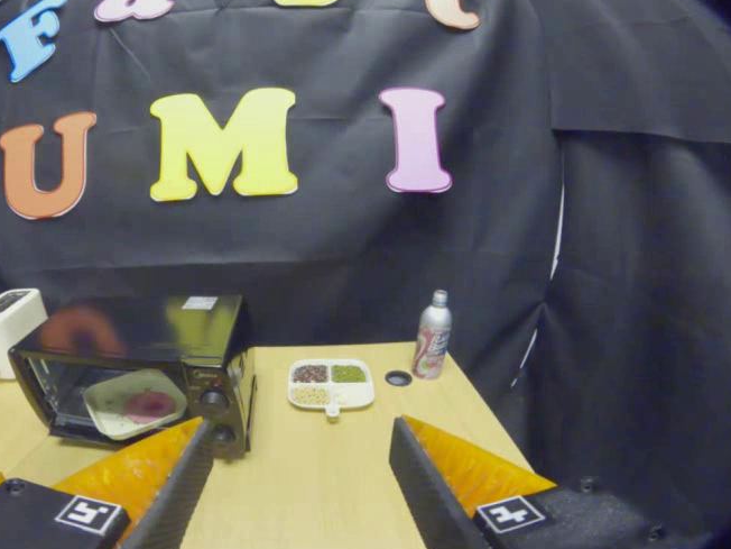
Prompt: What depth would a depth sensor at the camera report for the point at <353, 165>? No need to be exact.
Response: 0.76 m

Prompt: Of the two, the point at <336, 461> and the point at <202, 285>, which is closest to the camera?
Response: the point at <336, 461>

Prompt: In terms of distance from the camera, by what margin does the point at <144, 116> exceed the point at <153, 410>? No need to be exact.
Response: 0.19 m

